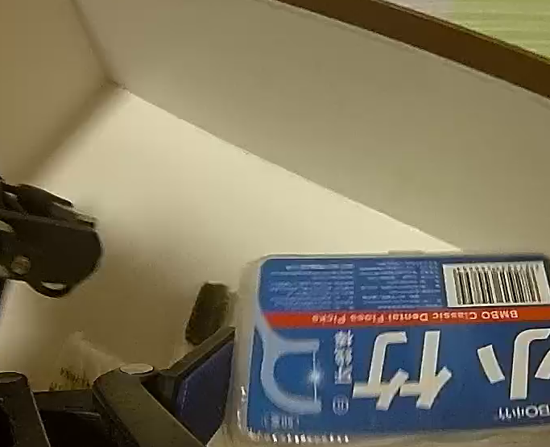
Which is closer to the camera if you compare the point at x=261, y=224 and the point at x=444, y=424?
=> the point at x=444, y=424
Q: distance between the point at x=11, y=154 and the point at x=108, y=300 in centimetres?
=> roughly 11.0 centimeters
Taking depth into account, what's the distance between the point at x=444, y=424 and the point at x=473, y=53 in centimetres?
=> roughly 10.8 centimeters
am i right that the point at x=377, y=243 is further from camera than the point at x=517, y=254
Return a boolean.
=> true
Estimate the extra distance from the camera to the point at x=11, y=154 compared with the point at x=473, y=53. Answer in centimetres.
=> roughly 15.1 centimeters
I need to know: is the point at x=108, y=300 over 60 centimeters from the camera? Return a boolean.
=> false
